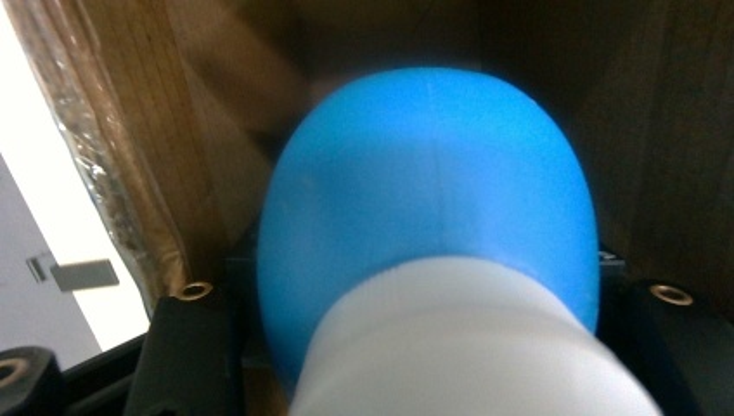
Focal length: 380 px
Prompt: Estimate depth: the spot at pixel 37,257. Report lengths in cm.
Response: 29.1

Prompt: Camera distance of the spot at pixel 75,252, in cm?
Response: 26.3

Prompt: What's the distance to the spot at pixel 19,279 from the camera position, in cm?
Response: 29.8

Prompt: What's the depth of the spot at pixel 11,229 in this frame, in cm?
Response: 28.2

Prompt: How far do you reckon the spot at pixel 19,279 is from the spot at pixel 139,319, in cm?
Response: 10.9

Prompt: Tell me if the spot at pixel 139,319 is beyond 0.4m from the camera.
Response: No.

